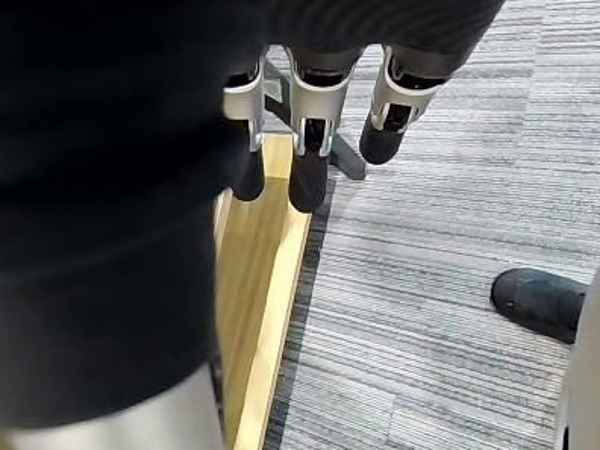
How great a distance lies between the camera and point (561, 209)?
1.742ft

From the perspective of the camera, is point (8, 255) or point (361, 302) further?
point (361, 302)

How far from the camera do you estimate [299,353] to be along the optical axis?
64.1 centimetres

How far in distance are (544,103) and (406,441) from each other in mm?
437

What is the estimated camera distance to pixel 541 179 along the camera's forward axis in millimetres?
545

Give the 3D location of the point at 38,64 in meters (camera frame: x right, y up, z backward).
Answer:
(-0.023, 0.014, -0.038)

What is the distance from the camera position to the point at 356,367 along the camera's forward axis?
0.604m

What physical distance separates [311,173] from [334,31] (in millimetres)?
96

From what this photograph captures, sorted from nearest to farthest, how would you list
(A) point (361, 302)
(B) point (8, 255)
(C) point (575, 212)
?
(B) point (8, 255) → (C) point (575, 212) → (A) point (361, 302)

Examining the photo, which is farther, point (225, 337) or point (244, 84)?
point (225, 337)

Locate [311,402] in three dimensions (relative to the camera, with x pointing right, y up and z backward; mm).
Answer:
(14, -239, -623)

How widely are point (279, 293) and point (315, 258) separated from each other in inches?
4.32

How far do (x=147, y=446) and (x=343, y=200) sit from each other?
1.968 feet

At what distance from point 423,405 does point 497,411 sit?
0.081 m

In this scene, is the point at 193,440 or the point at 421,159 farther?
the point at 421,159

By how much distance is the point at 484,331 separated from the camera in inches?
21.53

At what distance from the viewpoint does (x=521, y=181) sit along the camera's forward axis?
1.815 feet

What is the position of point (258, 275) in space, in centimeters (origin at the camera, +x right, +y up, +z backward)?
(-5.2, -6.1, -56.3)

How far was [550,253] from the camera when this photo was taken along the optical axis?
1.736 ft

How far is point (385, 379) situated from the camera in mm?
586

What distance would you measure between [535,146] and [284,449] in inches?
19.87

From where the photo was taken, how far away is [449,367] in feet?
1.826

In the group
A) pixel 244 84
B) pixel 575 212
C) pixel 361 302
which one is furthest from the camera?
pixel 361 302
